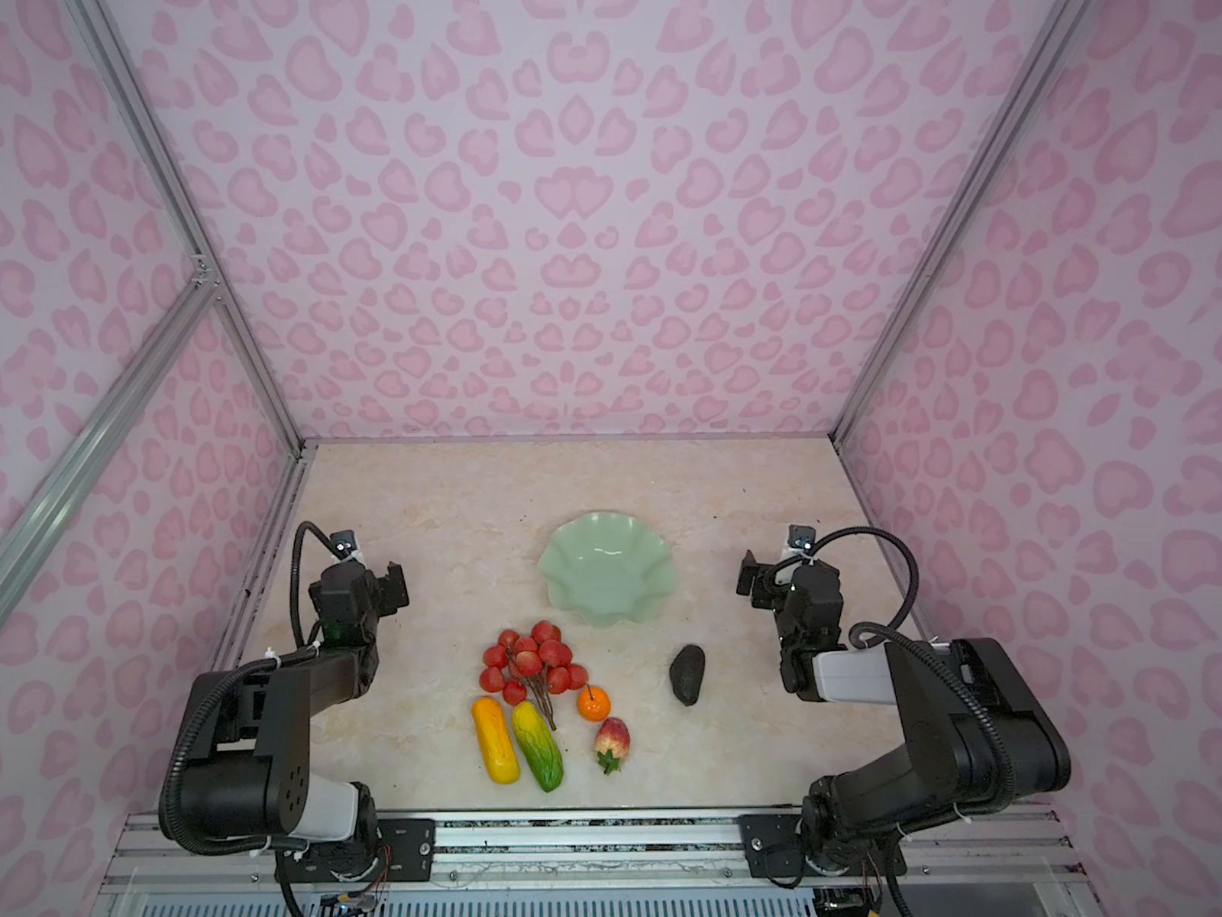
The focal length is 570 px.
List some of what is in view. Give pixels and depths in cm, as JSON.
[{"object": "aluminium frame diagonal bar", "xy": [200, 286], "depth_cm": 91.4}, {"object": "aluminium base rail", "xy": [412, 865], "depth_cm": 73.6}]
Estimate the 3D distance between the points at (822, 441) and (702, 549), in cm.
42.9
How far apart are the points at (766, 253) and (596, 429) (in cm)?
47.7
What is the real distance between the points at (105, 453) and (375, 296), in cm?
49.4
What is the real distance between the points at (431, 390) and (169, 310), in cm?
46.5
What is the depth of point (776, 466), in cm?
120.0
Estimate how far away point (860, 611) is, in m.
0.98
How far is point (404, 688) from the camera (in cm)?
89.2
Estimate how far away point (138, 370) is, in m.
0.78
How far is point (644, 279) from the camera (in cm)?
99.4
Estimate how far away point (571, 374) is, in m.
1.15
